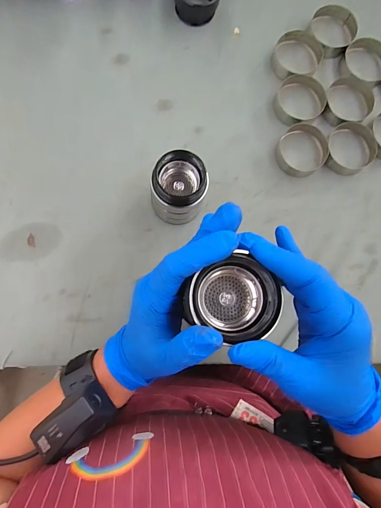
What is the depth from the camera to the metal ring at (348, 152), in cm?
40.6
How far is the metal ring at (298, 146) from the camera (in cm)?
39.8
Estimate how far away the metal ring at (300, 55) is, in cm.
41.9
